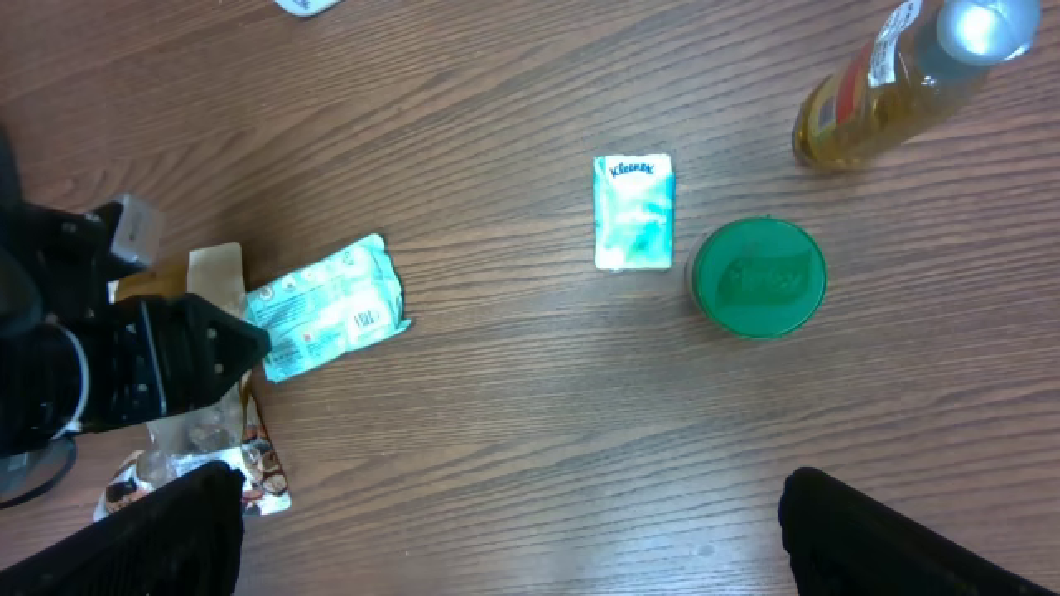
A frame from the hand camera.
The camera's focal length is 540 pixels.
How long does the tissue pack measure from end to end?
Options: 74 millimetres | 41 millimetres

74 millimetres

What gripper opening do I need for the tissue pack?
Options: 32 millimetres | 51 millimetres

51 millimetres

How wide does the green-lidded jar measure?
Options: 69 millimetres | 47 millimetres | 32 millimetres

69 millimetres

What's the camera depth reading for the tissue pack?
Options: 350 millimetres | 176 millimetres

350 millimetres

